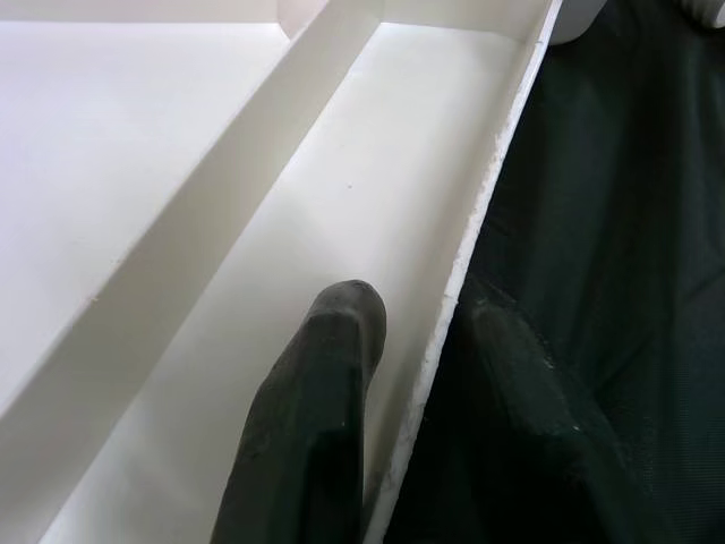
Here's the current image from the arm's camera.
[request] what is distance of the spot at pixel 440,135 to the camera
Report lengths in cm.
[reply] ~15.5 cm.
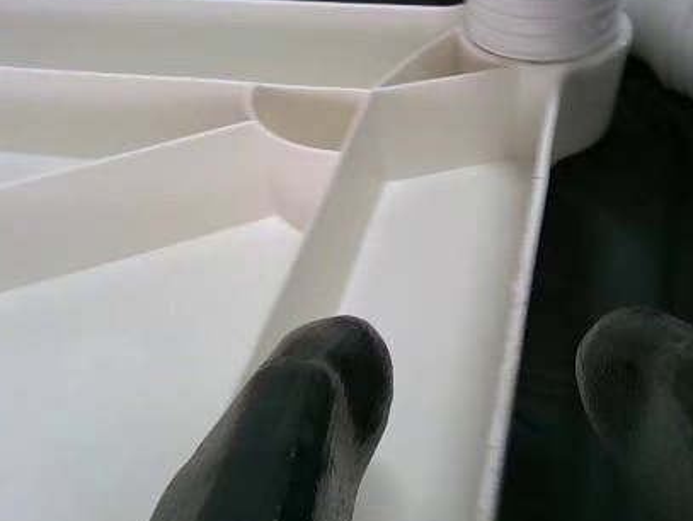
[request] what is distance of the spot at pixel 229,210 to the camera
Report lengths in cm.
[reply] ~21.3 cm.
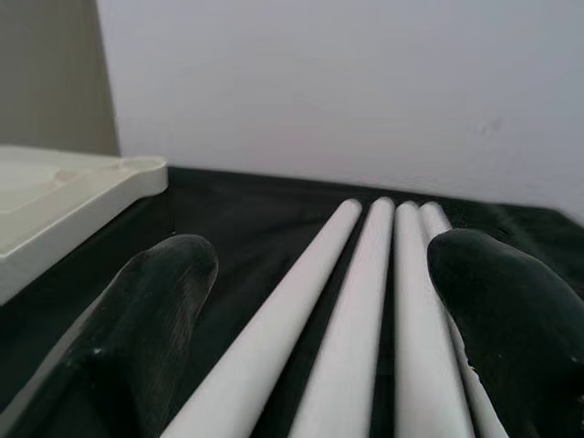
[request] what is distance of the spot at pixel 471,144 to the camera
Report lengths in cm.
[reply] ~52.2 cm.
